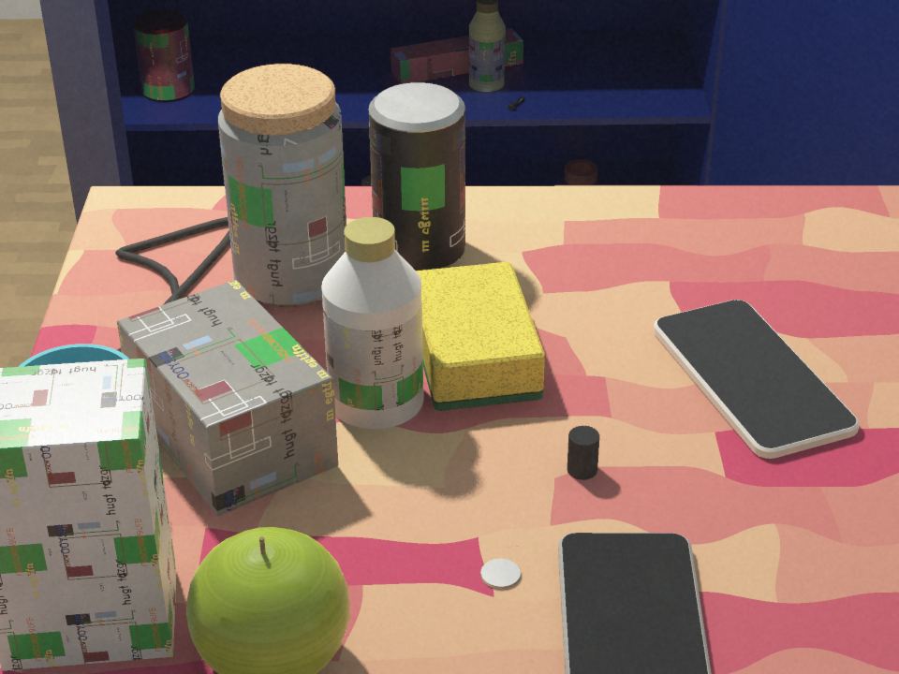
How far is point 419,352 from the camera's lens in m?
1.02

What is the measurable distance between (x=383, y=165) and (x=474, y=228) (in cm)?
12.0

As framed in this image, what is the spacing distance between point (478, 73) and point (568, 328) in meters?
1.24

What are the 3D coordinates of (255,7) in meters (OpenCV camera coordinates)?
(-0.289, -0.492, 2.437)

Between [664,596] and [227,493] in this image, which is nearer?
[664,596]

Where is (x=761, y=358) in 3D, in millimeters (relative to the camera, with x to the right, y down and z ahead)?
(204, 14, 1070)

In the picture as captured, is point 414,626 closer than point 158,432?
Yes

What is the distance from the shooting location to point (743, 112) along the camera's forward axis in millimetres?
2174

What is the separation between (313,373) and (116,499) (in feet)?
0.61

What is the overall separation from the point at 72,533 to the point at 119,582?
1.61 inches

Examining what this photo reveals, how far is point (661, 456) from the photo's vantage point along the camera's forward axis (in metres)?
1.00

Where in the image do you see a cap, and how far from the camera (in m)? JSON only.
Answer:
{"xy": [582, 452], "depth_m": 0.974}

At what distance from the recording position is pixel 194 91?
231.7 cm

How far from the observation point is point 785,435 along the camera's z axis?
100.6 centimetres

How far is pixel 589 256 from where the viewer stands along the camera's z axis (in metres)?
1.18

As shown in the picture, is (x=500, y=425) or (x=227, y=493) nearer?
(x=227, y=493)

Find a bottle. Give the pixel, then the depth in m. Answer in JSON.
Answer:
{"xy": [374, 329], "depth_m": 0.981}

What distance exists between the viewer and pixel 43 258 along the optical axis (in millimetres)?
2824

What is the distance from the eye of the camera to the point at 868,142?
1921 mm
